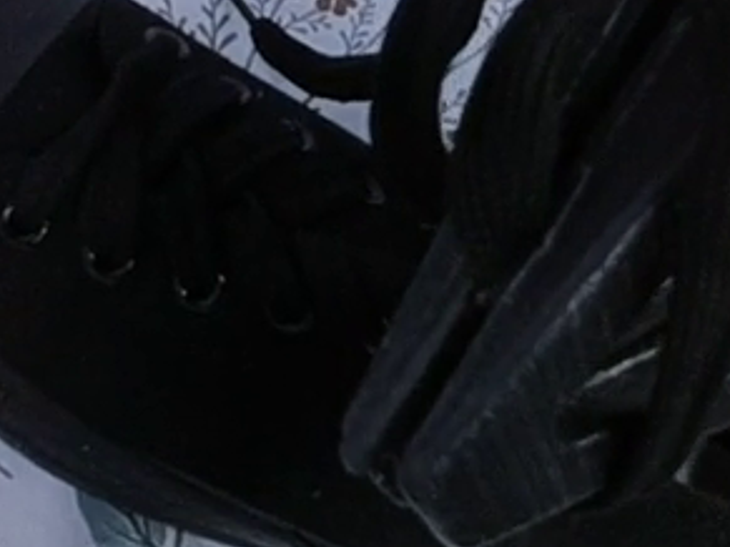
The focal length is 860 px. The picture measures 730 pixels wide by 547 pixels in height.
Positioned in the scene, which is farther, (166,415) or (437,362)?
(166,415)

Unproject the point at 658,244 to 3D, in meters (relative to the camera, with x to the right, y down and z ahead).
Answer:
(0.026, -0.002, 0.072)

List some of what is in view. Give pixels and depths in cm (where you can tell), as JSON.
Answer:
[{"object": "black lace", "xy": [728, 124]}, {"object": "shoe", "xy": [51, 249], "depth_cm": 14.1}]

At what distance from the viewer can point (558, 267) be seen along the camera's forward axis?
7.5 centimetres

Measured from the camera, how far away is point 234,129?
0.148 meters

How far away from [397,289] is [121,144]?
5.4 centimetres

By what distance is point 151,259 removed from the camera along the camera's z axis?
14.4 centimetres

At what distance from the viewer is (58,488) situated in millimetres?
159

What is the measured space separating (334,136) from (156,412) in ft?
0.198

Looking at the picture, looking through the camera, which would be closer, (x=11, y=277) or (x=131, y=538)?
(x=11, y=277)

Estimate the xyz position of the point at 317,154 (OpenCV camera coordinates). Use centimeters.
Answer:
(-0.9, -2.1, 15.3)

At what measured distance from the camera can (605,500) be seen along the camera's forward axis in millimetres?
86

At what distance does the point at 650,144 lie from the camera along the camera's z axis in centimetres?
7.5

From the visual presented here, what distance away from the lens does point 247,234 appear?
14.1 centimetres

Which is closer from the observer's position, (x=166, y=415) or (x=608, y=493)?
(x=608, y=493)

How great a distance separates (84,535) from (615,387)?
11.7cm

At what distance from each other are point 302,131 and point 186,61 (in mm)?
27

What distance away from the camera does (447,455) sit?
0.245ft
